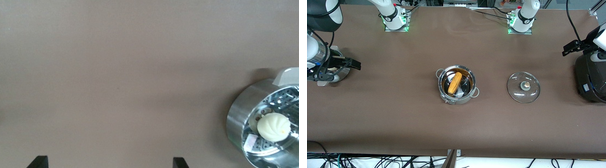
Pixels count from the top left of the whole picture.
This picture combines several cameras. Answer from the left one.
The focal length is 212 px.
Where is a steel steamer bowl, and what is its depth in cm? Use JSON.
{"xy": [239, 117], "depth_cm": 52.2}
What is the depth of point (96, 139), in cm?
57.7
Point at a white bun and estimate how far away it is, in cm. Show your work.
Pixel: (273, 127)
Edges: (268, 140), (279, 113)
Size in the image = √((279 - 268)² + (140 - 113)²) = 29 px
True size ≈ 7.6 cm
Distance = focal length × true size / size in the image = 212 × 7.6 / 29 = 55.6 cm
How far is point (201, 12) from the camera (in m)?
0.504
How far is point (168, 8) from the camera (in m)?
0.497
